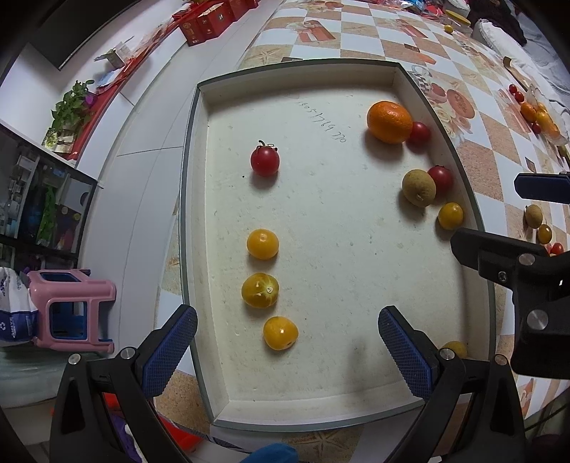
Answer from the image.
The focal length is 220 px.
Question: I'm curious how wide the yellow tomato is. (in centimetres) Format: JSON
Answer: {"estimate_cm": 2.3}

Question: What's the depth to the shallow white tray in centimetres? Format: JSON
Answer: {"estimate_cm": 15.1}

